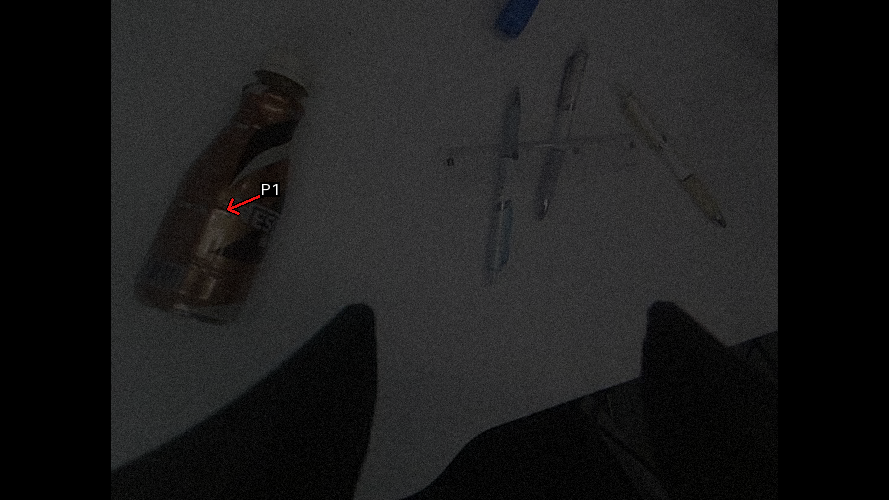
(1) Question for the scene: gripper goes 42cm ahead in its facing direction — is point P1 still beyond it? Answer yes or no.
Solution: No
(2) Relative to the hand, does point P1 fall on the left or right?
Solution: left
